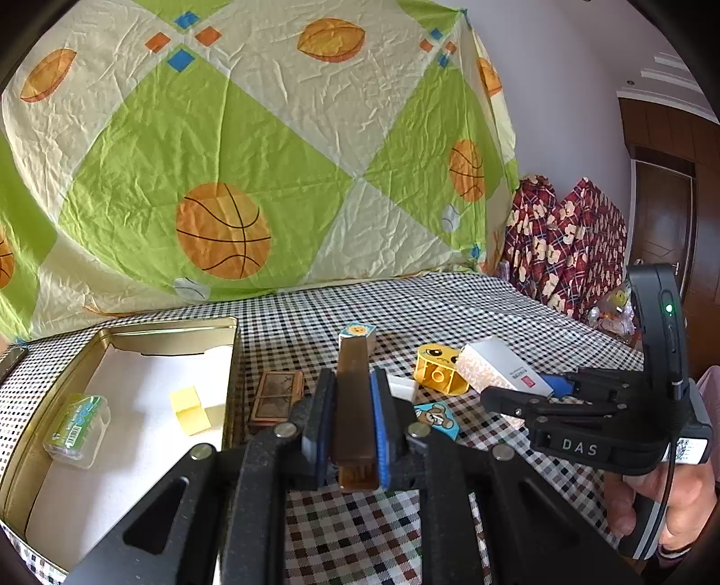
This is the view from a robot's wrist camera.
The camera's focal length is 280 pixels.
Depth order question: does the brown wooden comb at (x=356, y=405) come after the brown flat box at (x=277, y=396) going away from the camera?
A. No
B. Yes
A
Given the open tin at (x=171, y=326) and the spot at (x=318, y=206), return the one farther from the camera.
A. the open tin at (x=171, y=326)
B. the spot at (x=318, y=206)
B
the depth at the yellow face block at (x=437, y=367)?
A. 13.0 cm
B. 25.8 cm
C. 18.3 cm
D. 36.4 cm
B
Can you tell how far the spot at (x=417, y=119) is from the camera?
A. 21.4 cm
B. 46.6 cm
B
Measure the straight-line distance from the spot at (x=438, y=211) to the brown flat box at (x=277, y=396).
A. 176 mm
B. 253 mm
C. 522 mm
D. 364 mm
C
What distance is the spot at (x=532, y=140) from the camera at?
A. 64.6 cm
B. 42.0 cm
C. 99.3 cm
A
